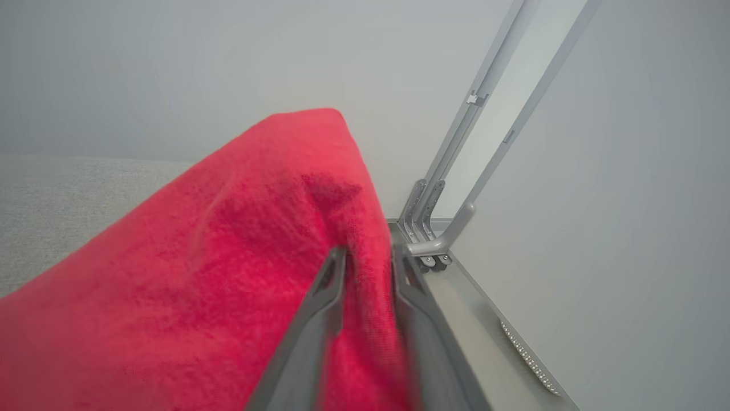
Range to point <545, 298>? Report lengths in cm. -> 62.1 centimetres.
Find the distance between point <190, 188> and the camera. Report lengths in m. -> 0.126 metres from the camera.
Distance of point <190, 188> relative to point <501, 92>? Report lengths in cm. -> Roughly 81.1 centimetres in a straight line.
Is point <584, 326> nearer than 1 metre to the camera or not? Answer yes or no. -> yes
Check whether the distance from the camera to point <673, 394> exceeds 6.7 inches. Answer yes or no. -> yes
